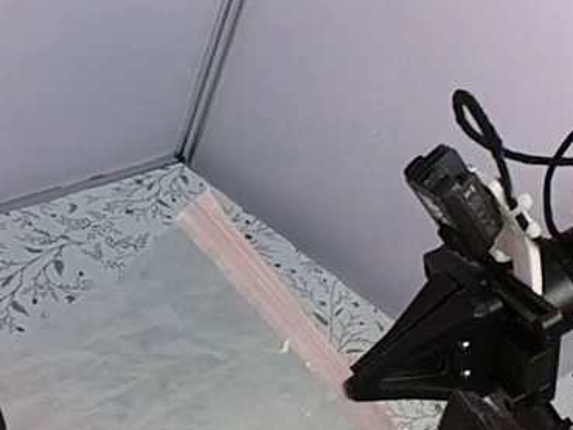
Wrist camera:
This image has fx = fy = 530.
### depth from camera for the point at (379, 391)
[1] 10.5 in
[2] 5.2 in
[1] 10.5 in

### depth from camera for the point at (368, 337)
[1] 30.7 in
[2] 102.3 in
[3] 56.1 in
[1] 30.7 in

### depth from camera for the point at (34, 27)
[1] 47.3 in
[2] 96.3 in
[3] 23.2 in
[3] 23.2 in

### depth from camera for the point at (14, 42)
[1] 22.7 in
[2] 13.8 in
[1] 22.7 in

### depth from camera for the point at (429, 95)
[1] 133.6 in
[2] 30.5 in
[3] 49.9 in
[4] 81.6 in
[2] 30.5 in

### depth from camera for the point at (159, 87)
[1] 34.6 in
[2] 10.2 in
[3] 18.8 in
[1] 34.6 in

### How far apart are the point at (507, 382) and the point at (379, 391) in real space, point to point?
[1] 1.4 in
[2] 2.7 in
[3] 0.7 in
[2] 2.7 in

